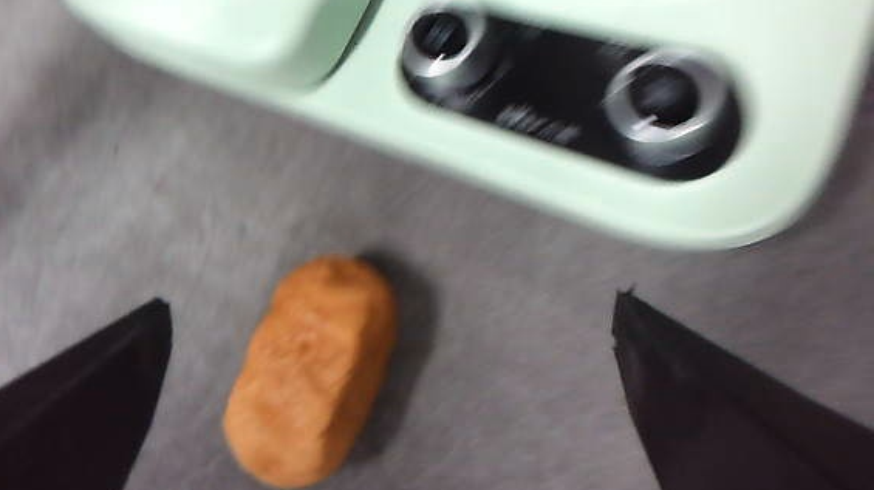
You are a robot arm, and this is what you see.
1. Say the move that gets the fingers lined up with the potato @ [311, 373].
left 3.2 centimetres, then down 10.6 centimetres
2. How far should the end effector advance along its axis to be level with the potato @ [311, 373]?
11.8 centimetres
